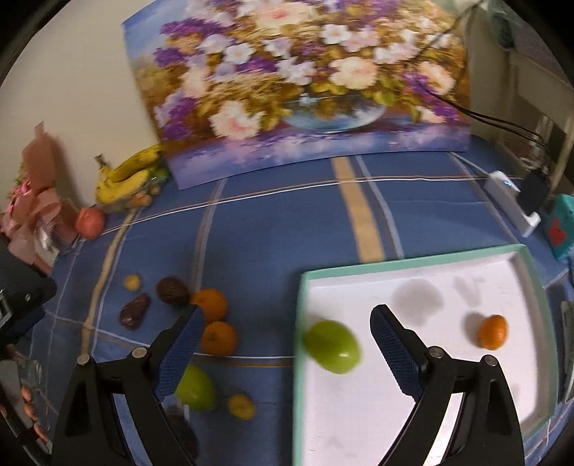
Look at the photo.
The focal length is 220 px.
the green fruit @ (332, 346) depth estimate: 14.9 centimetres
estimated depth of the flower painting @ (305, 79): 25.4 centimetres
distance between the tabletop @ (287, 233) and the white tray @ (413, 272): 14.9 centimetres
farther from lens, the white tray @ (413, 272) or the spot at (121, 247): the spot at (121, 247)
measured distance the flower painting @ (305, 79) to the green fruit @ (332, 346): 33.7 centimetres
